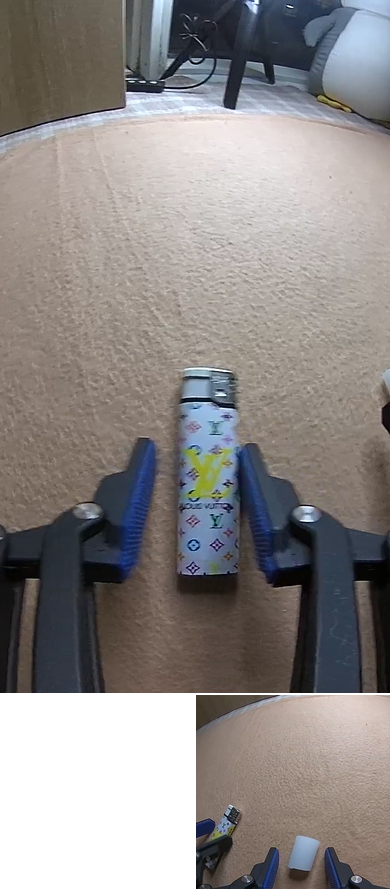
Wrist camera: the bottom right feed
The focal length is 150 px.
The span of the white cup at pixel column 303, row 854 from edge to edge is 2.0 centimeters.
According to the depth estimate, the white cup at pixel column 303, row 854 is 11.6 centimeters from the camera.
